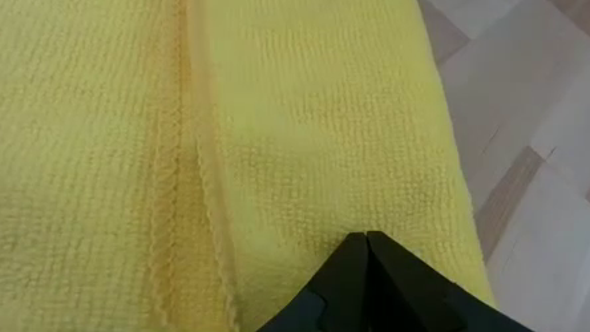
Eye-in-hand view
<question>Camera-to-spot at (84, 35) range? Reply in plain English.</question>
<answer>It's roughly 4.6 inches from the lens.</answer>
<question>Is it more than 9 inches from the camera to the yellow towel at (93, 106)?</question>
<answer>No.</answer>
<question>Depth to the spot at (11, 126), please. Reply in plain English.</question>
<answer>Somewhere near 3.9 inches.</answer>
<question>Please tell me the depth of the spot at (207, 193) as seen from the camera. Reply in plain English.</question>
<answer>4.1 inches.</answer>
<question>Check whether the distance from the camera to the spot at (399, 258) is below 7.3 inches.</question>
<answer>Yes.</answer>
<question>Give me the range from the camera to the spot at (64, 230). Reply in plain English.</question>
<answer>Around 3.7 inches.</answer>
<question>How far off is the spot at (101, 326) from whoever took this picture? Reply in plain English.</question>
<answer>3.4 inches or so.</answer>
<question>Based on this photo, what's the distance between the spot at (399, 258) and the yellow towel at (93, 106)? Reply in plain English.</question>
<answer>Roughly 3.1 inches in a straight line.</answer>
